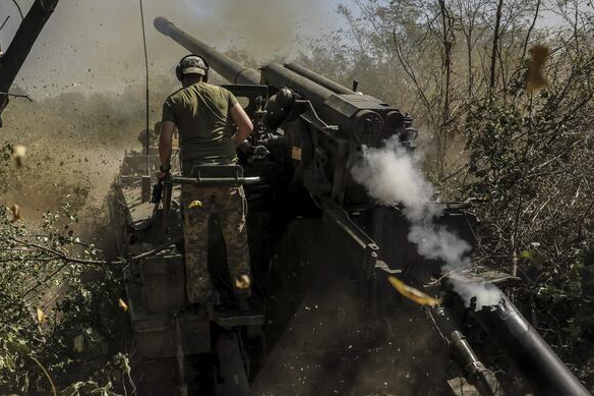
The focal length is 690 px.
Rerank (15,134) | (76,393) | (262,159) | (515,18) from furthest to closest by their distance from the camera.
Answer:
(15,134) > (515,18) > (262,159) > (76,393)

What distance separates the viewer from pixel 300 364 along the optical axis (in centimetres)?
656

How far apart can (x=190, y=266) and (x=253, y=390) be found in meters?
1.55

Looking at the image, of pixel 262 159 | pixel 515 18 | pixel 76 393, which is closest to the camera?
pixel 76 393

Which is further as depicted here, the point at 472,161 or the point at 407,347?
the point at 472,161

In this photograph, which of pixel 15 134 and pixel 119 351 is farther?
pixel 15 134

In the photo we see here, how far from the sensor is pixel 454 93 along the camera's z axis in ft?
36.9

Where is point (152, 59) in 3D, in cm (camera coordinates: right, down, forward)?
(-463, -442, 2193)

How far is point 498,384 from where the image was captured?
5.88 metres

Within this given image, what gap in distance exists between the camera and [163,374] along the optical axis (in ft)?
19.9

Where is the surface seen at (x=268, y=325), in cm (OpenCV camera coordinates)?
(-28, 121, 653)

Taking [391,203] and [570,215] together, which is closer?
[391,203]

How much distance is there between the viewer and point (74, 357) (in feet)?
19.8

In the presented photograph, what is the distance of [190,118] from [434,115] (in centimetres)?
637

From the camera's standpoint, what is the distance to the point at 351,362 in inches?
261

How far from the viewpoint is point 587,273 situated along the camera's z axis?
6776 millimetres

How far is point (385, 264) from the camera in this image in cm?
580

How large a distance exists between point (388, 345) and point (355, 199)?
5.27ft

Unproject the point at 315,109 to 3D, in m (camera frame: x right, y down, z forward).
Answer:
(0.17, -0.81, 6.26)

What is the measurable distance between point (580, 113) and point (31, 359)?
6227 mm

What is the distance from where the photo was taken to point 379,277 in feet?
19.8

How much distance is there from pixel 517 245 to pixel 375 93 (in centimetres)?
1129

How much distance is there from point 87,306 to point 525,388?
13.6ft
